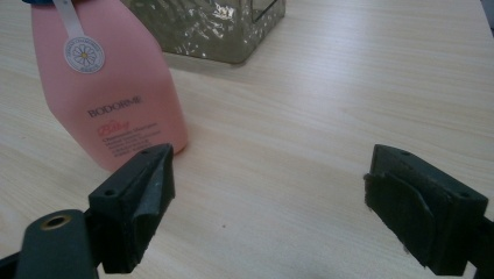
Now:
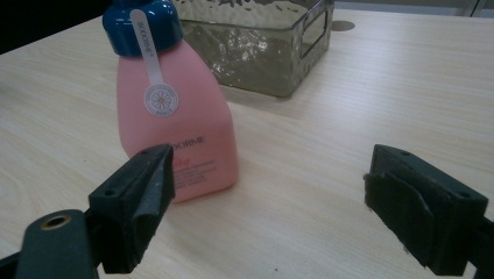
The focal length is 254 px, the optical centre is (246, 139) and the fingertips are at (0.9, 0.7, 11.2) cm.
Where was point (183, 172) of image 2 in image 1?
[124, 137]
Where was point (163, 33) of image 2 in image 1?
out of view
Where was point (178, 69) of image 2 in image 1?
[100, 19]
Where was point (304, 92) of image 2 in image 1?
[259, 58]
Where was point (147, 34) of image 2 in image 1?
out of view
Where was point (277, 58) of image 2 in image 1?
[228, 25]
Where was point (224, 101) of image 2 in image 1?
[160, 59]
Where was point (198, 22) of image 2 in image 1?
out of view
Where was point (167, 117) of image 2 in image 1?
[93, 75]
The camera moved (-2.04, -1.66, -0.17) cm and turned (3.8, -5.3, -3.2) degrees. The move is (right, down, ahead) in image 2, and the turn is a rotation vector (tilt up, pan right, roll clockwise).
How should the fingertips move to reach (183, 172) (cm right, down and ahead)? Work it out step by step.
Match in image 1: (124, 137)
Lens distortion: small
Corrected for the turn = (124, 137) rotated by (-3.8, 5.3, 3.2) degrees = (151, 148)
Shift in x = 151 - 183 = -32 px
Pixels from centre = 151 - 246 = -95 px
Depth = (focal length * move right - pixels from centre * move ahead) / shift = (254 * (-2.04) - (-95) * (-0.17)) / (-32) = (-518.16 - 16.15) / (-32) = -534.31 / (-32) = 16.7 cm
Right of the camera = (x - centre x) * depth / focal length = (183 - 246) * 16.7 / 254 = -4.1 cm
Down from the camera = (y - centre y) * depth / focal length = (172 - 139) * 16.7 / 254 = 2.2 cm
From the fingertips = (right, down, depth) - fingertips = (-4.1, 2.2, 16.7) - (0.9, 0.7, 11.2) = (-5.0, 1.5, 5.5) cm
Is that point where the fingertips would close? no
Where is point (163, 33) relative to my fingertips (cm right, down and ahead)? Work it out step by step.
Match in image 1: out of view, so can't triangulate
Depth by eye: about 12.5 cm
Right of the camera = (x - centre x) * depth / focal length = (163 - 246) * 12.5 / 254 = -4.1 cm
Down from the camera = (y - centre y) * depth / focal length = (33 - 139) * 12.5 / 254 = -5.2 cm
From the fingertips = (right, down, depth) - fingertips = (-4.1, -5.2, 12.5) - (0.9, 0.7, 11.2) = (-5.0, -5.9, 1.3) cm
Is that point where the fingertips would close? no
